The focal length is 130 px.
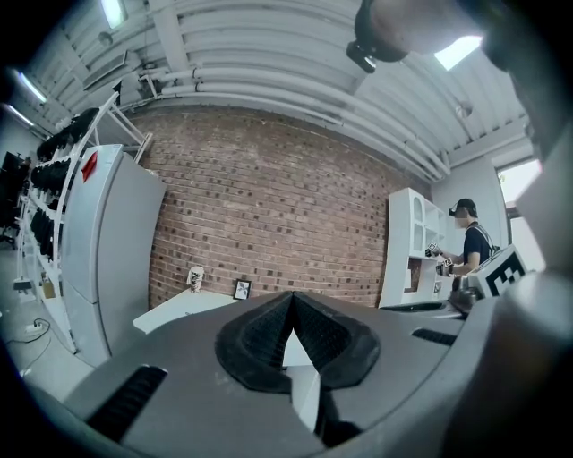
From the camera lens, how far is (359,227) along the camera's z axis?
3.891 ft

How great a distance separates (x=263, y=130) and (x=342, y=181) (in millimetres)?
894

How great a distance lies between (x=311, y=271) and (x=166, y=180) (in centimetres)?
144.6

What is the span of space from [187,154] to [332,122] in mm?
1420

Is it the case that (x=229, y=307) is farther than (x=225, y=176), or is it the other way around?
(x=225, y=176)

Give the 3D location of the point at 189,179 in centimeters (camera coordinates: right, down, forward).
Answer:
(-82.9, -39.4, 92.7)

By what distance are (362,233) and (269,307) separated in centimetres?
130.5

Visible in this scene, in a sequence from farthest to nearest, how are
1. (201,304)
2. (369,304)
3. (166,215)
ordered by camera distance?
(369,304)
(166,215)
(201,304)

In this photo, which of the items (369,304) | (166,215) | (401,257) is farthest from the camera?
(369,304)

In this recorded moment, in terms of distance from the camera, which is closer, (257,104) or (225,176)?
(225,176)

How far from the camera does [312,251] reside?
1.07 meters

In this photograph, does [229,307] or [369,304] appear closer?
[229,307]

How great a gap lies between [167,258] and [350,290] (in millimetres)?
1563

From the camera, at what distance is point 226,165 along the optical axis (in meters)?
1.00

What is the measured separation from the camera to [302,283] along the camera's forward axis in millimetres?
1024

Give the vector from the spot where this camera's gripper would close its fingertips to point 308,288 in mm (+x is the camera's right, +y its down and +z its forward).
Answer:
(139, 443, 919)

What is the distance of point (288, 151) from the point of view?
1.13 m

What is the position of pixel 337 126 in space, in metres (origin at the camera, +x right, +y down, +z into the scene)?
(0.512, -1.085, 1.212)

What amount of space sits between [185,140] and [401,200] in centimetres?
213.1

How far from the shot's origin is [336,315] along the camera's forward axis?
68mm

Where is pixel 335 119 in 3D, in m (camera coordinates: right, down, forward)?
(0.452, -1.085, 1.108)

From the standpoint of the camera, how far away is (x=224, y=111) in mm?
1049

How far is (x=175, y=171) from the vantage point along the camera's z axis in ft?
2.97

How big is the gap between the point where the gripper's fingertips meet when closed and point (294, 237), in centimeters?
94.2

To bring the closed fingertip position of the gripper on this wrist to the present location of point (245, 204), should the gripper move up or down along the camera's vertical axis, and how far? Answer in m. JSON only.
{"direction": "up", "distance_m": 0.229}

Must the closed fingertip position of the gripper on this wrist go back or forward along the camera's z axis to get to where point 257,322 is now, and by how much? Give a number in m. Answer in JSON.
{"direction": "back", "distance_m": 0.045}

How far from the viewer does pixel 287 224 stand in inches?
41.41
